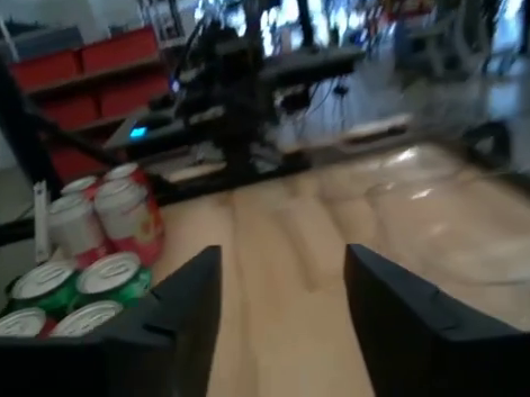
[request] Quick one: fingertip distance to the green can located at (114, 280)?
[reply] 22.9 cm
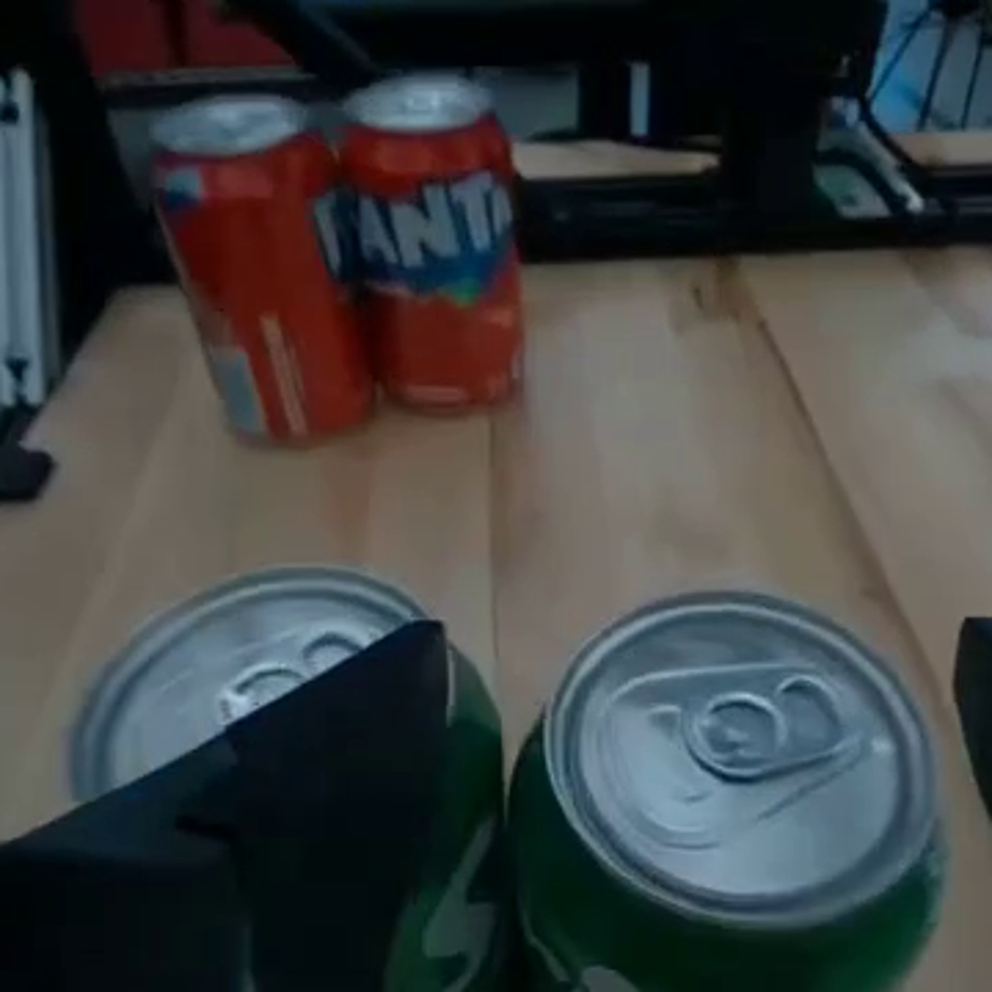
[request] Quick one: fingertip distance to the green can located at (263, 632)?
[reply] 7.1 cm
